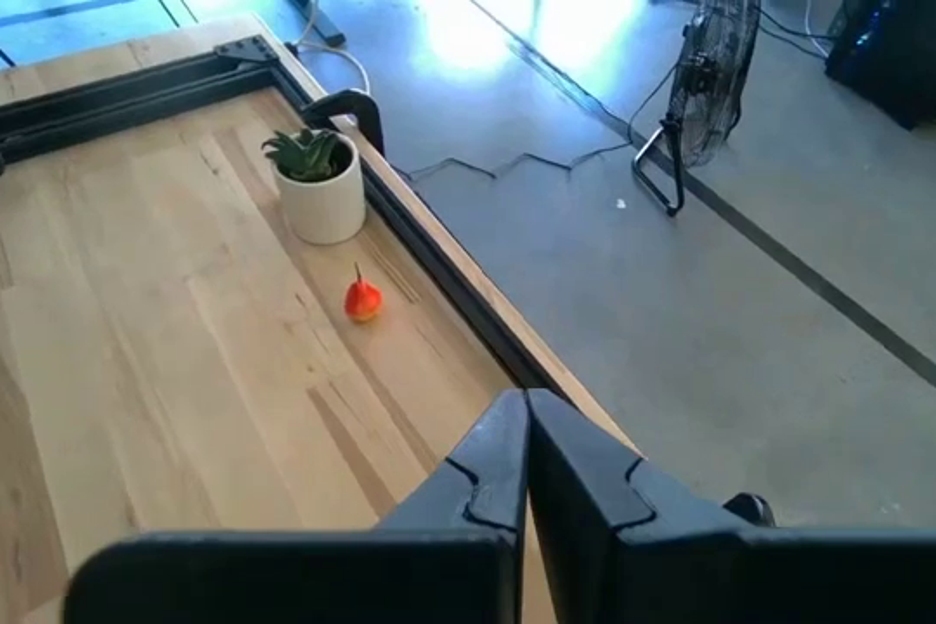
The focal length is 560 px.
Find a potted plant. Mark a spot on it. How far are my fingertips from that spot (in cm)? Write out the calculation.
Where the fingertips would meet: at (533, 409), depth ≈ 10.9 cm
Potted plant: at (316, 158), depth ≈ 48.3 cm
Forward = object depth - fingertip depth = 48.3 - 10.9 = 37.4 cm
Right of the fingertips ≈ -15.1 cm
Down from the fingertips ≈ -15.3 cm
Straight-line distance = sqrt(forward^2 + right^2 + down^2) = sqrt(37.4^2 + (-15.1)^2 + (-15.3)^2) = 43.1 cm
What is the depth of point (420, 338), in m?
0.469
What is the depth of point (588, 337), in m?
1.543
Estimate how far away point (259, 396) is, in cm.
43.0
